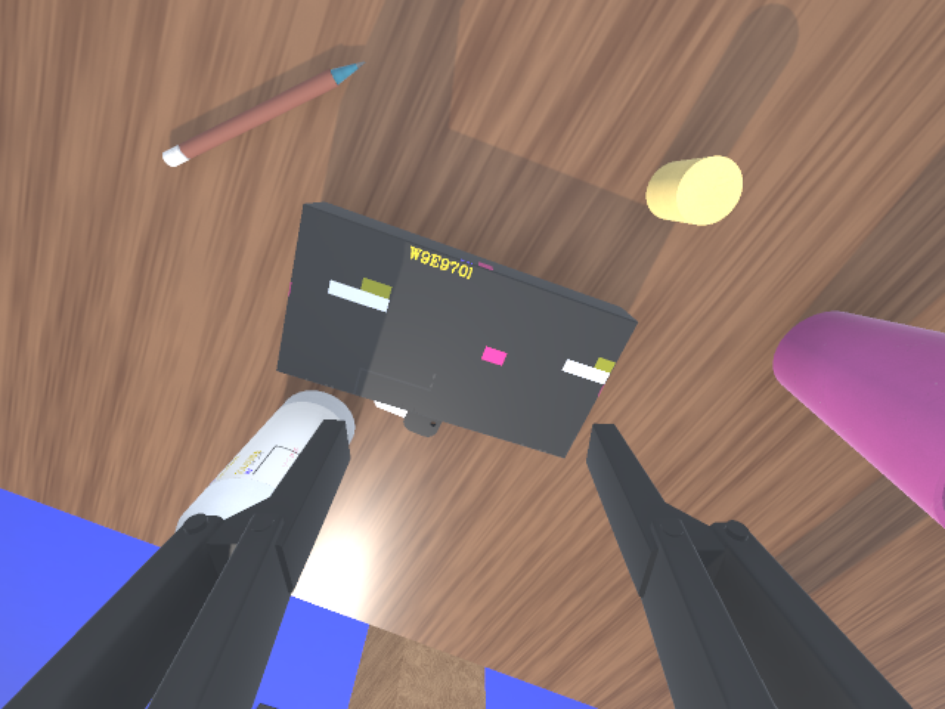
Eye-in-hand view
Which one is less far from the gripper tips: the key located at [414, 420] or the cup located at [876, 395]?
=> key
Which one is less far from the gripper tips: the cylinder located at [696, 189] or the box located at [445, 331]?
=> box
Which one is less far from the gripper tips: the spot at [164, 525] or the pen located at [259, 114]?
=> pen located at [259, 114]
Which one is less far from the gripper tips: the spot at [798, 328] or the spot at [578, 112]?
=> spot at [578, 112]
